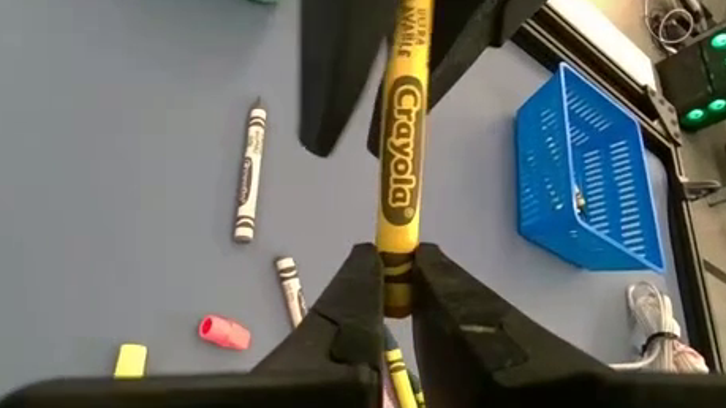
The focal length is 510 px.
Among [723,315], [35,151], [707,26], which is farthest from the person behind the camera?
[707,26]

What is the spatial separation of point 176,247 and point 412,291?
17.1cm

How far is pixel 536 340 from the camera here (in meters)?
0.067

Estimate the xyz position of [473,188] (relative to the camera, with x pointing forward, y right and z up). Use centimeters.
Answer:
(38.7, 8.2, 1.1)

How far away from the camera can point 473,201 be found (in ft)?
1.251

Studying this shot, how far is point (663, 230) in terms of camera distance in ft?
1.810

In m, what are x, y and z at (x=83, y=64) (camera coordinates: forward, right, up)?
(0.242, -0.135, 0.068)

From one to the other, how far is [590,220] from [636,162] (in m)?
0.063

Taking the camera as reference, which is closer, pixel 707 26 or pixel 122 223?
pixel 122 223

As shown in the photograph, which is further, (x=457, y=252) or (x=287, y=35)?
(x=457, y=252)

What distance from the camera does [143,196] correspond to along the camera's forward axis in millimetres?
237

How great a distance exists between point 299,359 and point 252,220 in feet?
0.668

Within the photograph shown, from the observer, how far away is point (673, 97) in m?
3.089

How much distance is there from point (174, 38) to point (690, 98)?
3426 millimetres

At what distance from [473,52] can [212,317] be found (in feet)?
0.558

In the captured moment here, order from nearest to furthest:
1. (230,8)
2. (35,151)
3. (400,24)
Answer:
(400,24) → (35,151) → (230,8)

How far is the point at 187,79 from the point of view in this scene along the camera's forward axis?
273 millimetres

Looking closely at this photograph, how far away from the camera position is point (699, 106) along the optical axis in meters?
3.011

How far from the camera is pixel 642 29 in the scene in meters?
3.220

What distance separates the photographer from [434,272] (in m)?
0.091

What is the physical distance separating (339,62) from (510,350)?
0.058m

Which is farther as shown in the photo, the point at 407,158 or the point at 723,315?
the point at 723,315

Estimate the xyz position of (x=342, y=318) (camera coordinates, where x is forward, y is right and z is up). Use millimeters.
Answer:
(73, -3, -16)
